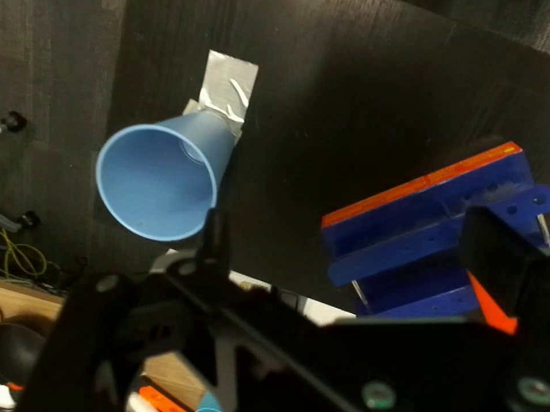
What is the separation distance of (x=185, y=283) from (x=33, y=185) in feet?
5.335

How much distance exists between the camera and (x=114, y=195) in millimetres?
319

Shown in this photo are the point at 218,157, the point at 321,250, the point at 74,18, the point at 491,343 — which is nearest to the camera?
the point at 491,343

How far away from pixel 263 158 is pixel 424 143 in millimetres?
153

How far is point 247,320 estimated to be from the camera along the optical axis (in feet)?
0.296

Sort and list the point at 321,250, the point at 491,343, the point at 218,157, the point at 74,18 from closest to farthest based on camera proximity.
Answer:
the point at 491,343 → the point at 218,157 → the point at 321,250 → the point at 74,18

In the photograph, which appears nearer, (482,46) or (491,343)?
(491,343)

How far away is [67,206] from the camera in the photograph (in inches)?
59.35

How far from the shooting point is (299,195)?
42.3 centimetres

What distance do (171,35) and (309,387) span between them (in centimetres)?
38.1

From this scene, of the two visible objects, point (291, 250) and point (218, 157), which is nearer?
point (218, 157)

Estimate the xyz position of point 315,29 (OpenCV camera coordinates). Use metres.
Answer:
(0.035, -0.155, 0.365)

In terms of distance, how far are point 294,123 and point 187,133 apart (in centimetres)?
12.6

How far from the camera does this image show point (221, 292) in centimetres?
10.3

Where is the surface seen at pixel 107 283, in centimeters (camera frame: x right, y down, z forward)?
(-4.3, 2.0, 10.8)

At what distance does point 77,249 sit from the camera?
154.5cm

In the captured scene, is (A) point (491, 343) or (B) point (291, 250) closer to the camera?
(A) point (491, 343)

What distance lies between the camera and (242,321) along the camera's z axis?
0.296ft

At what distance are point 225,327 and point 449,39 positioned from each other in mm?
343

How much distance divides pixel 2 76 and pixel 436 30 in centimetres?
147.7

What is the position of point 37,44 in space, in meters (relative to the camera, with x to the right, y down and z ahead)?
(-0.743, -0.505, 1.315)

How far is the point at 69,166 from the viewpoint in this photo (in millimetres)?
1455

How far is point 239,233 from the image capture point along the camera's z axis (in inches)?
17.76
